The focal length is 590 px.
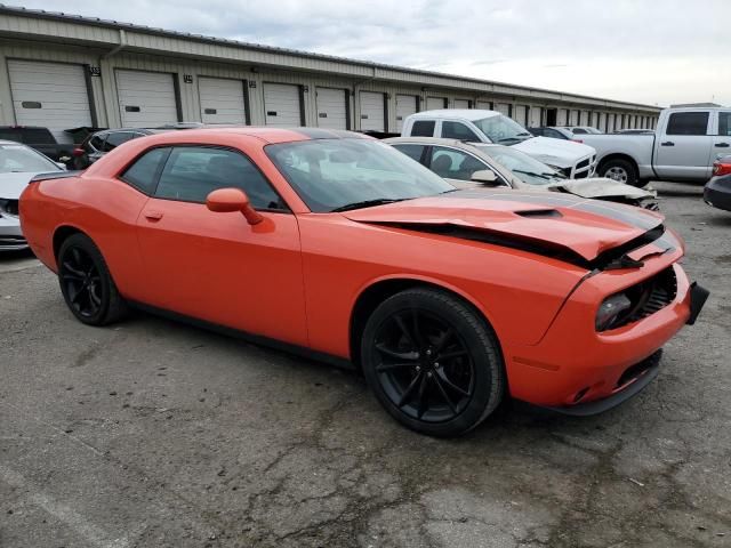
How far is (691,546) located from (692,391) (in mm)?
1442

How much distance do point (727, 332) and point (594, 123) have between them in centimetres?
6077

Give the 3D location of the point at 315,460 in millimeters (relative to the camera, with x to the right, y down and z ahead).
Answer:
(-229, 860, 2705)

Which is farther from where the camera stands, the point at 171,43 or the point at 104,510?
the point at 171,43

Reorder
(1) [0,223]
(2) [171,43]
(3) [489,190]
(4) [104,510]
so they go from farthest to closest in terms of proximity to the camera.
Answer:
(2) [171,43], (1) [0,223], (3) [489,190], (4) [104,510]

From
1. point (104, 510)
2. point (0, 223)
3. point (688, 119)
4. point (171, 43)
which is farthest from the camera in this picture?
point (171, 43)

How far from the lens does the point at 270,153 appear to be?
3465 mm

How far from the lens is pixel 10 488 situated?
99.4 inches

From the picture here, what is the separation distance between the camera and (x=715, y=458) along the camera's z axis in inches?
104

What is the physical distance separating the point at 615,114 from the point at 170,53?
194 feet

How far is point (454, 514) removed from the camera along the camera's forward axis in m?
2.30

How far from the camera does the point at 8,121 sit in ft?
48.6

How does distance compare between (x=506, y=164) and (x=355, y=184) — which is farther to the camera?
(x=506, y=164)

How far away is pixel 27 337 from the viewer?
173 inches

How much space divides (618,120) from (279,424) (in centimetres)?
7310

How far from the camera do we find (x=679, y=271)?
3268 millimetres

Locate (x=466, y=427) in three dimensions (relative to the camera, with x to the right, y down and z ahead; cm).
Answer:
(47, 71, 272)

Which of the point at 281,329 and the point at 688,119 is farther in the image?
the point at 688,119

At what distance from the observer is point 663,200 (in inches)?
492

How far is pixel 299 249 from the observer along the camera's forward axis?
3.10m

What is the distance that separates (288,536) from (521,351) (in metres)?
1.19

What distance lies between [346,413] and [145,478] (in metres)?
1.05

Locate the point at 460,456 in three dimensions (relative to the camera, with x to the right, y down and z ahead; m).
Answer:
(0.44, 0.84, 2.71)
